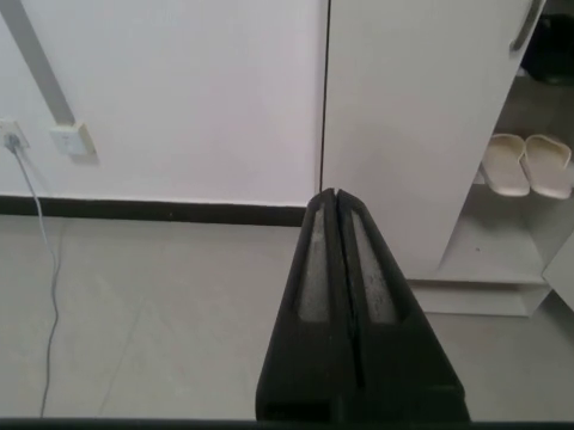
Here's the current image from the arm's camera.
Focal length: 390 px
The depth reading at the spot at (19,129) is 84.8 cm.
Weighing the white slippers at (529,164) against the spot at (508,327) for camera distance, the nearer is the white slippers at (529,164).
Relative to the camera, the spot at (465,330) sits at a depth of 78.4 cm.
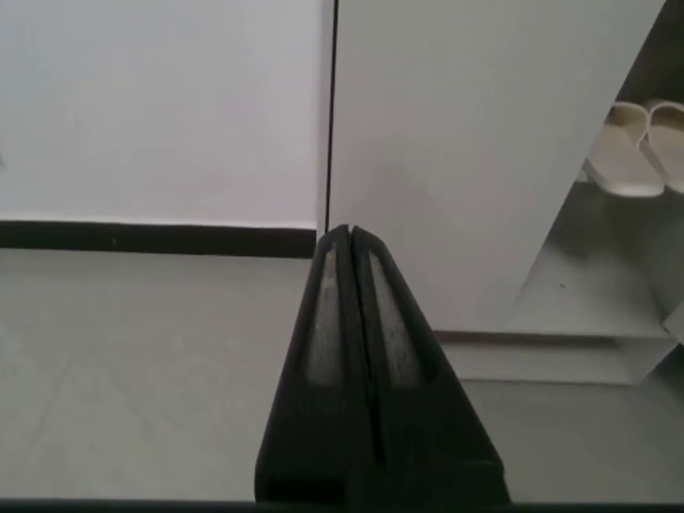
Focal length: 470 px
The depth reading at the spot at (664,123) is 53.2 cm.
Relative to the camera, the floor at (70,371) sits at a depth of 64.0 cm.
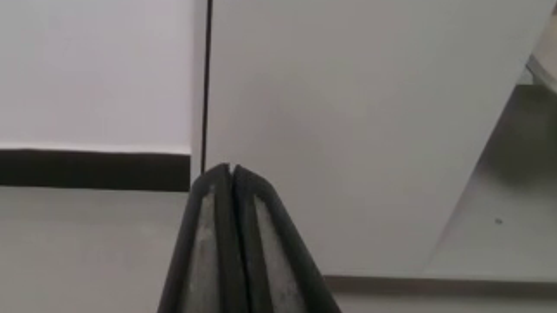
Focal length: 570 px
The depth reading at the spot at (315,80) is 40.7 cm.
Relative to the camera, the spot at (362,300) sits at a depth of 66.1 cm.
